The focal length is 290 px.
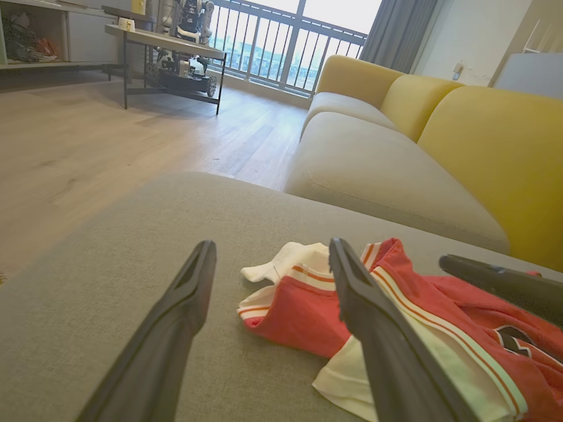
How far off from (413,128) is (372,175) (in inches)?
38.60

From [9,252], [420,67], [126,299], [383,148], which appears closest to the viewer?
[126,299]

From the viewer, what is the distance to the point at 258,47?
297.6 centimetres

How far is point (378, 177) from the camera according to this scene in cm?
73.2

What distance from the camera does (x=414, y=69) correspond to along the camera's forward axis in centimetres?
257.4

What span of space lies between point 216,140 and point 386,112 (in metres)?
1.250

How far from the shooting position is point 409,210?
0.662 meters

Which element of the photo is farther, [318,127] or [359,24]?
[359,24]

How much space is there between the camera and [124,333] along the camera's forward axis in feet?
0.714

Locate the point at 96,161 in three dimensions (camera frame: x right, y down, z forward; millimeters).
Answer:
(-739, -198, 1090)

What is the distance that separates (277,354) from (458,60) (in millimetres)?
2245

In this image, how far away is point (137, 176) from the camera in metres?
1.074

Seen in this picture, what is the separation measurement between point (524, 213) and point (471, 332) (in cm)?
62.1

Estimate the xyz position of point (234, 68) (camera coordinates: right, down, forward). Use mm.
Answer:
(-524, -1586, 3097)

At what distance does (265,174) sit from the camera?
138.1 cm

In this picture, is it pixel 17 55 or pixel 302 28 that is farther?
pixel 302 28

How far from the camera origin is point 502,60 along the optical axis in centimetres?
139.8

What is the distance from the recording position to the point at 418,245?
445 millimetres

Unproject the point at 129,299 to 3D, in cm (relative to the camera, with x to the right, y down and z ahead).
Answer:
(-13.3, 7.7, 24.4)

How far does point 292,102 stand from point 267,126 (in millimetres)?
1097

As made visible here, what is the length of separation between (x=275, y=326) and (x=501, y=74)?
179.5 centimetres

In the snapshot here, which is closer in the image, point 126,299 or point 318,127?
point 126,299

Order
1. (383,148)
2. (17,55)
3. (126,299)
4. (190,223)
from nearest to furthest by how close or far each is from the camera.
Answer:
(126,299)
(190,223)
(383,148)
(17,55)
